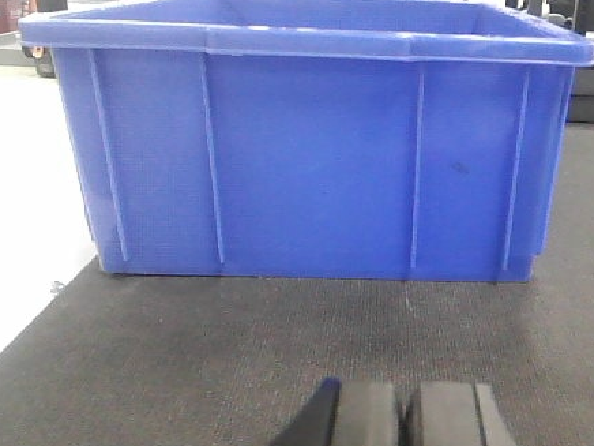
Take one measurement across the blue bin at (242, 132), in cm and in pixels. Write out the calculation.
Real size ~ 31.6 cm
Endpoints: (72, 129), (560, 140)
Size in the image = sqrt((560 - 72)**2 + (140 - 129)**2) = 488 px
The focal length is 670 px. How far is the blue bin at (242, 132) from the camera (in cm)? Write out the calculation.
Distance = focal length * real size / size in the image = 670 * 31.6 / 488 = 43.4 cm
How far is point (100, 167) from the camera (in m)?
0.437
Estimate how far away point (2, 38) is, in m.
1.319
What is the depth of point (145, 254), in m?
0.472
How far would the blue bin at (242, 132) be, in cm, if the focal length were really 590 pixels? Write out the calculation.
Distance = focal length * real size / size in the image = 590 * 31.6 / 488 = 38.2 cm
